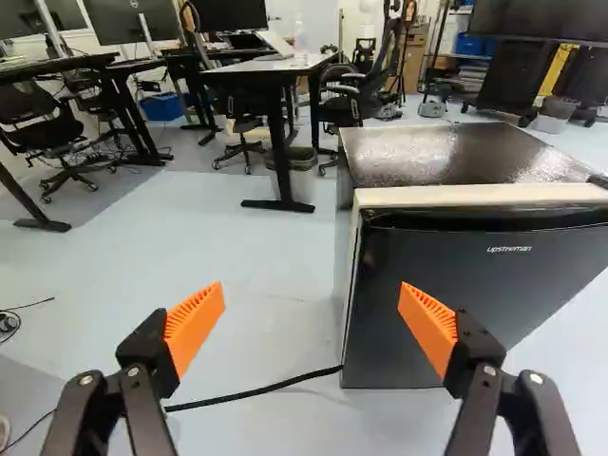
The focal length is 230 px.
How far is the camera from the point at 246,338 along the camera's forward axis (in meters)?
1.002

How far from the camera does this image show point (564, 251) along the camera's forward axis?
0.352 m

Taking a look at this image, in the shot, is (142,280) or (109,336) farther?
(142,280)

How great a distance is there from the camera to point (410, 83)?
14.185 ft

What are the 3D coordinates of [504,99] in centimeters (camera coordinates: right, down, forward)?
(264.0, -192.3, 306.7)

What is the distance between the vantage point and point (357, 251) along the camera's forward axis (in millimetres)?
378

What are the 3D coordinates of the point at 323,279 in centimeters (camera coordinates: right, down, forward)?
(5.0, 22.4, 121.3)

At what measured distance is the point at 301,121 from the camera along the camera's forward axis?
3.382 metres

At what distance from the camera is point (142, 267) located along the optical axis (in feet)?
4.430

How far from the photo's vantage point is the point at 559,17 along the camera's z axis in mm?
2294

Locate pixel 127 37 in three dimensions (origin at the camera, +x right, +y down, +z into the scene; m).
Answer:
(-1.454, -1.565, 1.690)

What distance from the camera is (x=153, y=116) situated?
3768mm

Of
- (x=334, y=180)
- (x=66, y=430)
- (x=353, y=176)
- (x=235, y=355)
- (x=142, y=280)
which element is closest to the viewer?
(x=66, y=430)

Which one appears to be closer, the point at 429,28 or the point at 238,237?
the point at 238,237

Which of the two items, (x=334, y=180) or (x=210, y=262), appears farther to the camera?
(x=334, y=180)

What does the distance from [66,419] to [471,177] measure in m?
0.510

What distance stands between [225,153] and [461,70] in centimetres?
421.8

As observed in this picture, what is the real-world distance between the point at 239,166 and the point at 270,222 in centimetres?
106.3

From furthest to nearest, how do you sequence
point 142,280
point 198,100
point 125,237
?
point 198,100 > point 125,237 > point 142,280

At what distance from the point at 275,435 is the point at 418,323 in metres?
0.879

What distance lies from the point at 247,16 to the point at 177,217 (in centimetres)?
165.7

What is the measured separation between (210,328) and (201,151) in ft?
9.990

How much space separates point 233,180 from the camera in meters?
2.108
